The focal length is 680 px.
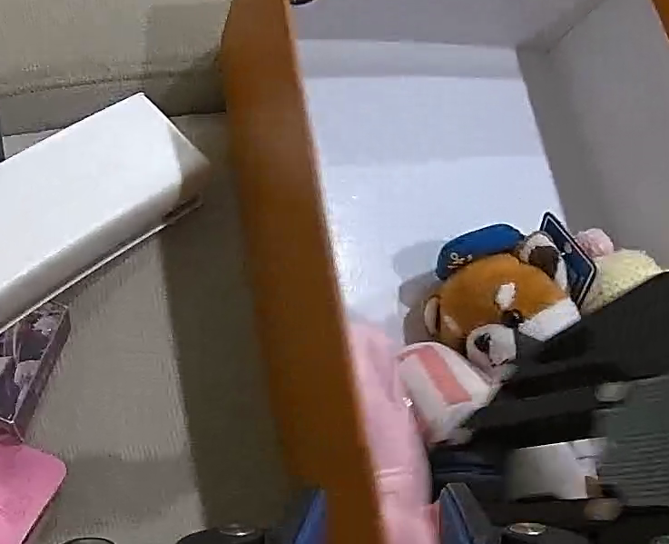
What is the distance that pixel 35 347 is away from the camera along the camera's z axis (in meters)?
0.273

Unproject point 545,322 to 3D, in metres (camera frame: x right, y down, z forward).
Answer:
(0.088, 0.021, 0.277)

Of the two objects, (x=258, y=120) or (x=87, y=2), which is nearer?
(x=258, y=120)

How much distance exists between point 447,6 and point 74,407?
27.1 cm

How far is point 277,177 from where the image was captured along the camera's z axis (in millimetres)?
259

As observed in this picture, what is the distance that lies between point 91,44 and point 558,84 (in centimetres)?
27.1

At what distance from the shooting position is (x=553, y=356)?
233mm

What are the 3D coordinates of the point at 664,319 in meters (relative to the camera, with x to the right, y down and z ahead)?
(0.106, 0.013, 0.201)

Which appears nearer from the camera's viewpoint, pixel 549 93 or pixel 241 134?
pixel 241 134

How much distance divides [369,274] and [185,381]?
0.337ft

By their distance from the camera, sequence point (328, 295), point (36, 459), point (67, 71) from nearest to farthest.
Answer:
point (328, 295) → point (36, 459) → point (67, 71)

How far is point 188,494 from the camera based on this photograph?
0.955ft

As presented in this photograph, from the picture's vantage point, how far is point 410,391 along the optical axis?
0.270m

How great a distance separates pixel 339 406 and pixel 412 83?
22.0 cm

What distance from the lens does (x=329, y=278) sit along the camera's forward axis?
0.707ft

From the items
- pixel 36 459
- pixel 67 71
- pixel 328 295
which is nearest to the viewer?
pixel 328 295

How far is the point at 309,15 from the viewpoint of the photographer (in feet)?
1.076

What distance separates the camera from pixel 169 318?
312 mm

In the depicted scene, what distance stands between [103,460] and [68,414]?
0.027 metres

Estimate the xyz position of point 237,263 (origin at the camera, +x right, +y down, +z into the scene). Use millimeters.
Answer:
(-47, -4, 326)

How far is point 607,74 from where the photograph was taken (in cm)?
34.9

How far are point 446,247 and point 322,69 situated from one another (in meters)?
0.120

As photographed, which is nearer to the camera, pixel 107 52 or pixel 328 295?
pixel 328 295
